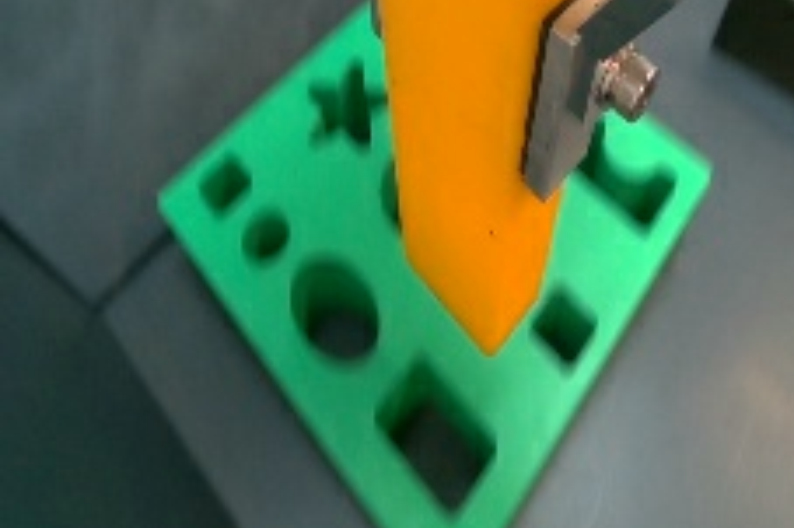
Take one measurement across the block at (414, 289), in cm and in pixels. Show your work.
True span: about 23.9 cm
Opposite edges: (194, 160), (586, 391)
Span in the image = sqrt((586 - 194)^2 + (391 - 160)^2) = 455 px
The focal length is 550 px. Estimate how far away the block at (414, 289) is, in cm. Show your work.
Depth = focal length * true span / span in the image = 550 * 23.9 / 455 = 28.9 cm
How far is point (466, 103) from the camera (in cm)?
13.8
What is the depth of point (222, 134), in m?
0.38
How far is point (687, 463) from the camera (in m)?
0.29
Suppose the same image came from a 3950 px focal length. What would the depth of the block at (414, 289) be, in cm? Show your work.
Depth = focal length * true span / span in the image = 3950 * 23.9 / 455 = 207.5 cm
